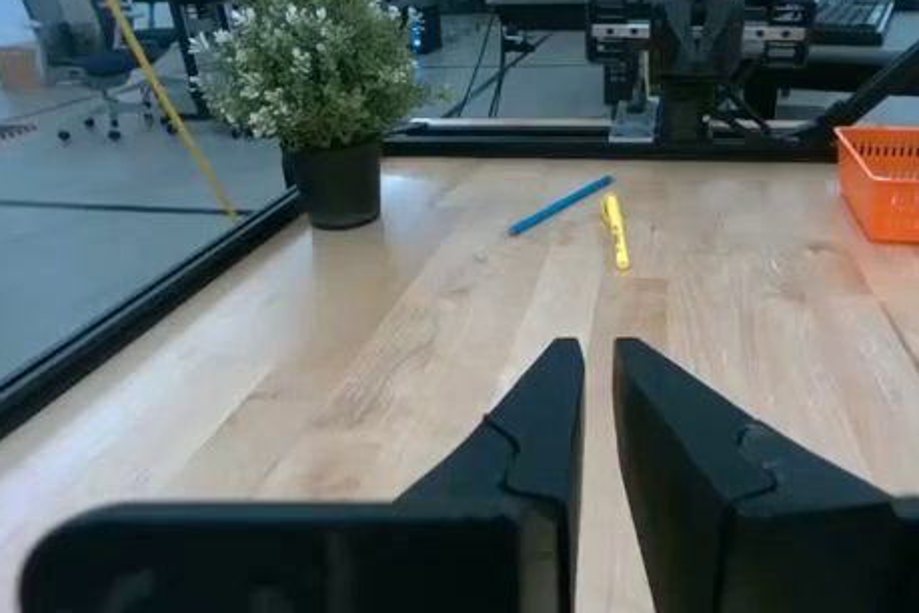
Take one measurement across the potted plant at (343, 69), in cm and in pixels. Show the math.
Actual size ≈ 14.2 cm
Edge pixels: (269, 135), (401, 18)
Size in the image = √((401 - 269)² + (135 - 18)²) = 176 px
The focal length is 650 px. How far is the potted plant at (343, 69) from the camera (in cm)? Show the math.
Distance = focal length × actual size / size in the image = 650 × 14.2 / 176 = 52.4 cm
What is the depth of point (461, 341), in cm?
41.3
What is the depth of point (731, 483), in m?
0.061
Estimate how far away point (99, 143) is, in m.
4.117
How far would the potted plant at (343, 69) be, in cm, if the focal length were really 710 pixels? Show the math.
Distance = focal length × actual size / size in the image = 710 × 14.2 / 176 = 57.3 cm
